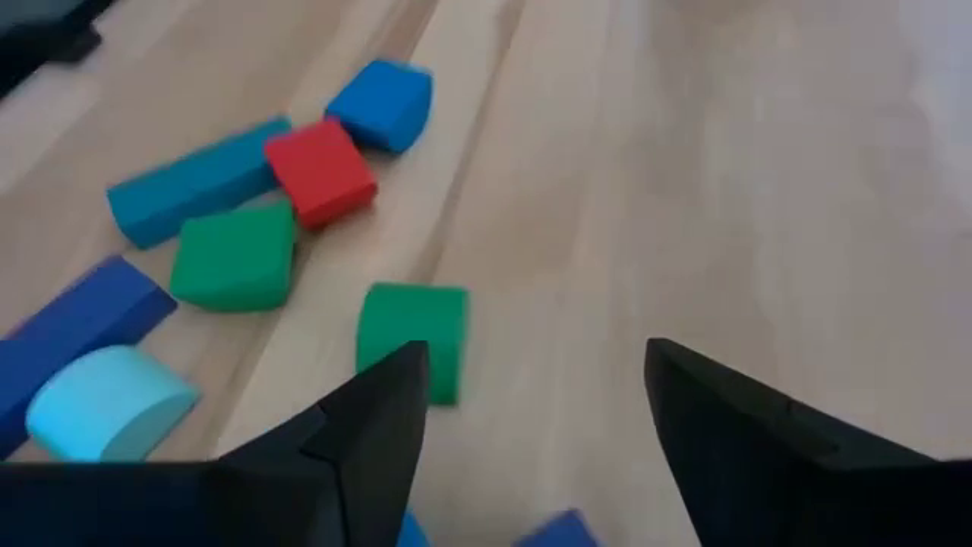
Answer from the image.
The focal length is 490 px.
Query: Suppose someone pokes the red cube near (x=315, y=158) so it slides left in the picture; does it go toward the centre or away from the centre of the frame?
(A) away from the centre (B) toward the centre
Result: A
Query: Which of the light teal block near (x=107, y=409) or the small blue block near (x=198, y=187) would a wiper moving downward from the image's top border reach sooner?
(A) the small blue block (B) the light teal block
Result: A
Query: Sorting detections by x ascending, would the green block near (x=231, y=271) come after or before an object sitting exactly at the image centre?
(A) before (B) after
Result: A
